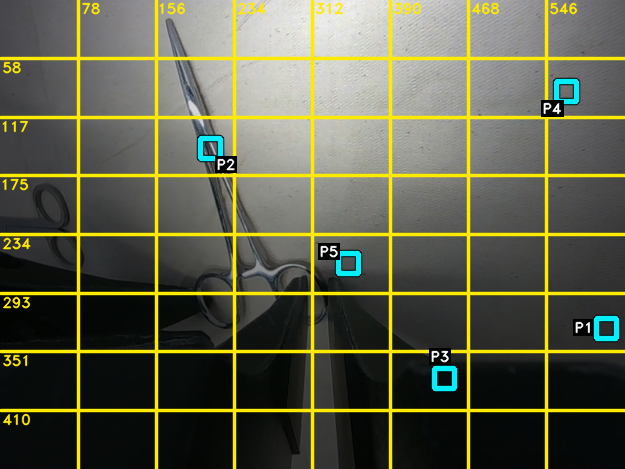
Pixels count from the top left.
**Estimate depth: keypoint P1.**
109 millimetres

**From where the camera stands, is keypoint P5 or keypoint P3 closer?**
keypoint P3

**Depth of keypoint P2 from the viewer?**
154 millimetres

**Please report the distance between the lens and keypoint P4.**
95 millimetres

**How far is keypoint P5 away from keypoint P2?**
72 millimetres

